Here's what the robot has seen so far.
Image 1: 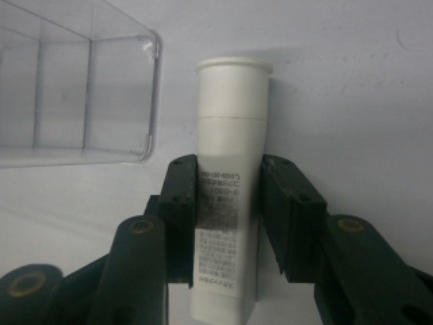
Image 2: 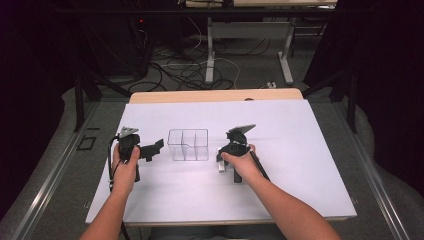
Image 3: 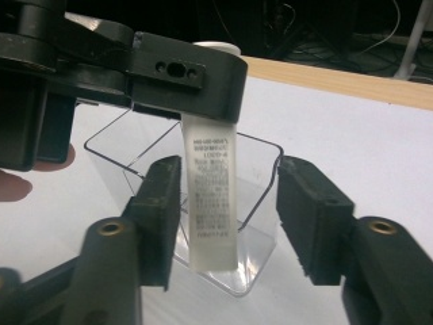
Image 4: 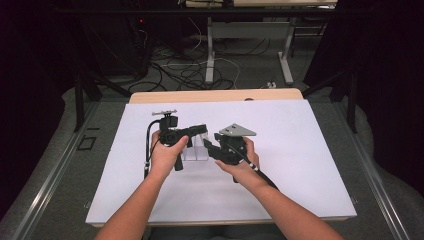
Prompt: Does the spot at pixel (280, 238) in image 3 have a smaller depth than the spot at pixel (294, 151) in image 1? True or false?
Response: false

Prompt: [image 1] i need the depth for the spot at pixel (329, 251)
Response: ~6.5 centimetres

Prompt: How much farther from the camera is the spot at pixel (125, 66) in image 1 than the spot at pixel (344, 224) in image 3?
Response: 6.1 centimetres

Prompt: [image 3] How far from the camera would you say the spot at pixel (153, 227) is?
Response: ~7.0 centimetres

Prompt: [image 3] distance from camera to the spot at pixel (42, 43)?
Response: ~7.1 centimetres

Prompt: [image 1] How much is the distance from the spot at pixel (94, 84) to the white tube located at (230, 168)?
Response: ~9.7 centimetres

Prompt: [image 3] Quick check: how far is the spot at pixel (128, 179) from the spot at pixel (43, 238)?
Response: ~14.9 centimetres

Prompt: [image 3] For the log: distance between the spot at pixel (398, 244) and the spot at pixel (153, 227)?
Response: ~5.4 centimetres

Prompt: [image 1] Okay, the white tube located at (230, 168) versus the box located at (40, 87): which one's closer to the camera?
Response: the white tube

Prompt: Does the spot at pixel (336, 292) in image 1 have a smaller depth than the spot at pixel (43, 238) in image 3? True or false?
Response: true

